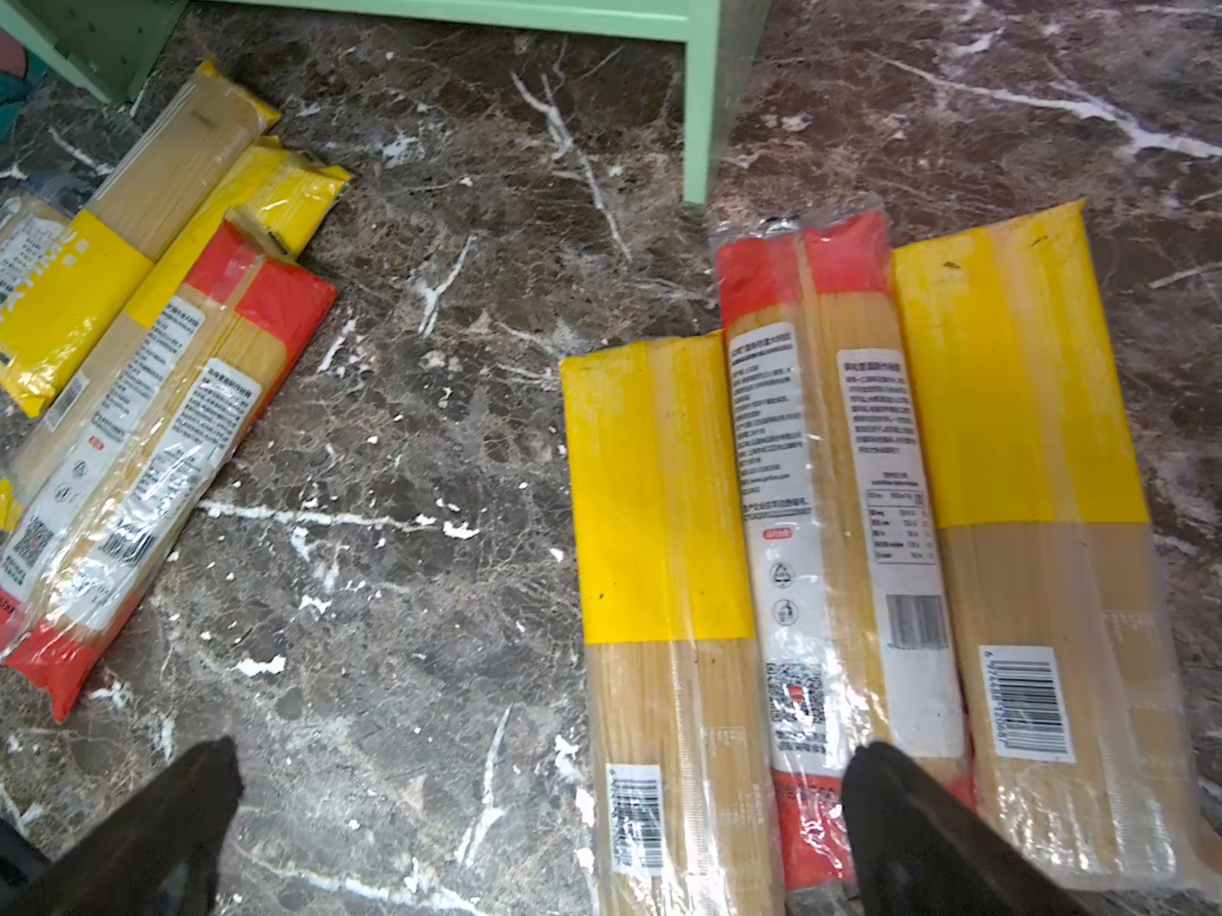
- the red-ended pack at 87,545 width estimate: 83 millimetres
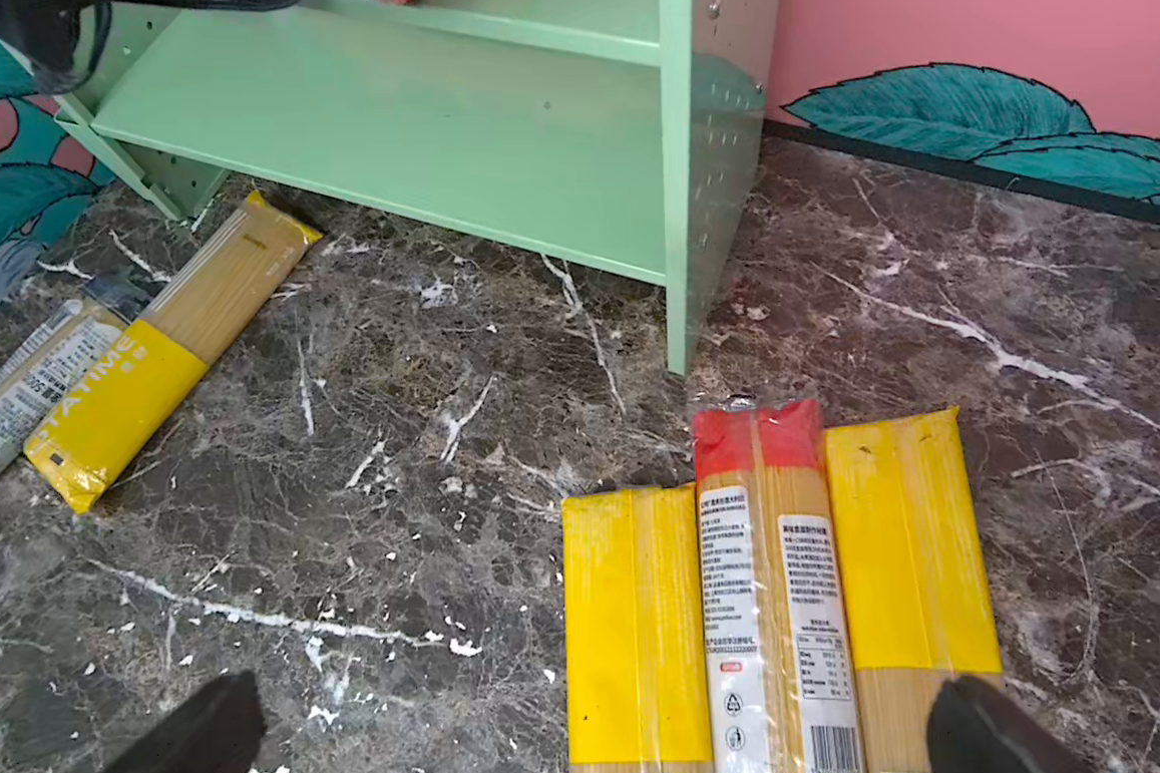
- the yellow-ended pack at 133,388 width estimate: 69 millimetres
